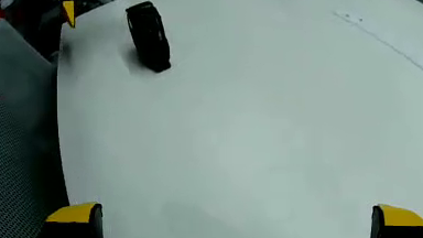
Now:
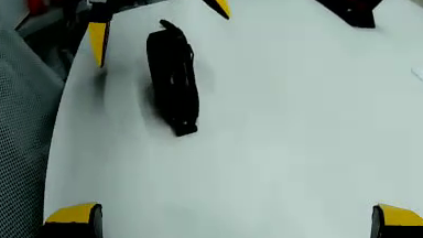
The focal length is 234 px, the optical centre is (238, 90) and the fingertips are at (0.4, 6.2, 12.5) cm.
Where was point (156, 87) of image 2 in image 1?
[138, 44]
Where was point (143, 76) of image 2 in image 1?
[123, 44]
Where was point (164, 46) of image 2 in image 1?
[140, 12]
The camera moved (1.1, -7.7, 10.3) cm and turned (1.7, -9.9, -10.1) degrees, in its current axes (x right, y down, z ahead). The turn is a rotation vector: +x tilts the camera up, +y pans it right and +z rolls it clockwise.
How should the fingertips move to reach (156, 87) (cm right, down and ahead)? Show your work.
Same point in image 1: (138, 44)
Lens distortion: too large to triangulate
Depth: about 25.5 cm
Right of the camera: about -9.2 cm
Down from the camera: about -0.3 cm
From the fingertips = (right, down, depth) - fingertips = (-9.2, -0.3, 25.5) - (0.4, 6.2, 12.5) = (-9.6, -6.5, 13.0) cm
If I closed now, would that point be between the fingertips? no
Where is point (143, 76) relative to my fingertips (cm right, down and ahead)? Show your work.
Same point in image 1: (123, 44)
Lens distortion: too large to triangulate
Depth: about 31.1 cm
Right of the camera: about -13.3 cm
Down from the camera: about -1.9 cm
From the fingertips = (right, down, depth) - fingertips = (-13.3, -1.9, 31.1) - (0.4, 6.2, 12.5) = (-13.7, -8.1, 18.6) cm
If I closed now, would that point be between the fingertips? no
